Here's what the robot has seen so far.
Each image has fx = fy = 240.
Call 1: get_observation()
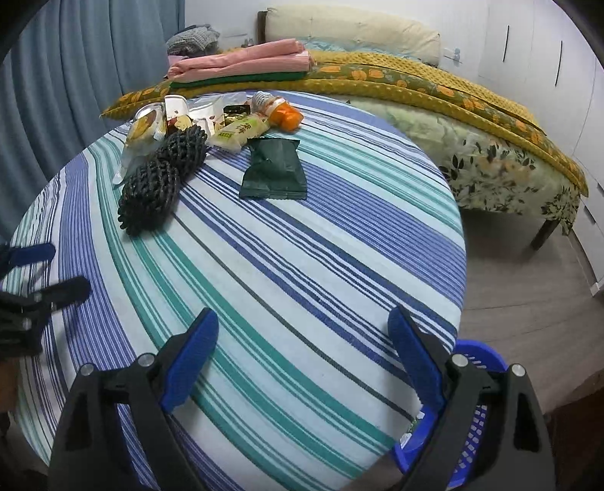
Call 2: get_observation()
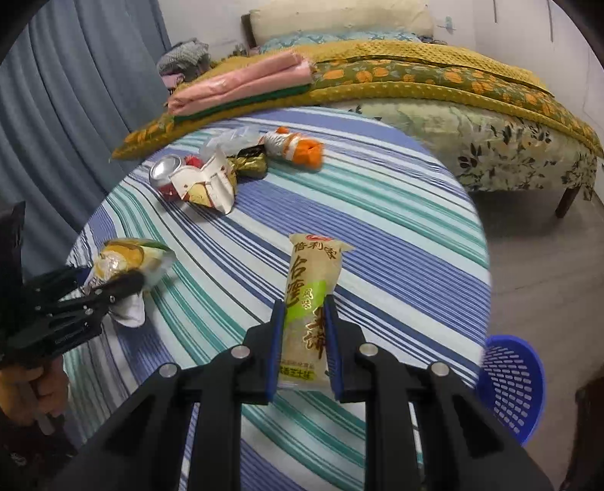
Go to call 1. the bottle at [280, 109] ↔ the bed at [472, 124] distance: 52.9 cm
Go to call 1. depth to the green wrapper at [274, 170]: 18.5 cm
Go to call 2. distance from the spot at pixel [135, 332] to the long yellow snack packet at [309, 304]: 19.4 cm
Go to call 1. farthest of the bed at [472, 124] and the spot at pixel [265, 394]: the bed at [472, 124]
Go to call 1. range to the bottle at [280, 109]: 25.1 cm
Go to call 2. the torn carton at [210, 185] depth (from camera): 25.1 cm
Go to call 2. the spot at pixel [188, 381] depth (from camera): 6.5 cm
